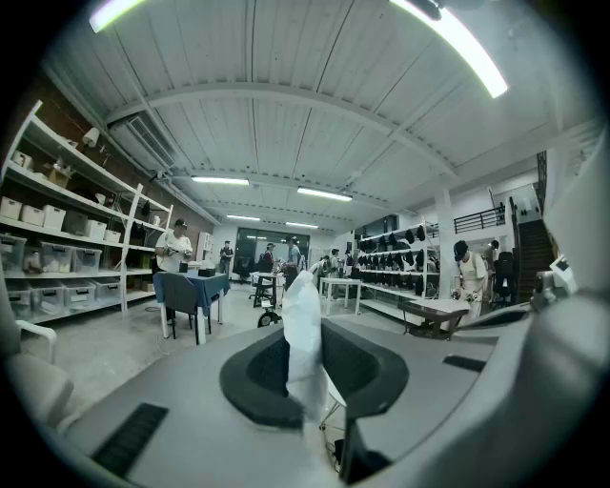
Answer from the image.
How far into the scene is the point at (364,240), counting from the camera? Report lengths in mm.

~3680 millimeters

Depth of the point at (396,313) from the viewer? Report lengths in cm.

~254.5 centimeters

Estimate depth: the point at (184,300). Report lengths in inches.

~44.5 inches

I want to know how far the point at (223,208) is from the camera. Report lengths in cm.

~442.0 centimeters

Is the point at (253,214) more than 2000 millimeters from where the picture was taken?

Yes

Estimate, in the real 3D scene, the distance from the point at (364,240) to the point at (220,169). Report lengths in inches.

~152.6 inches

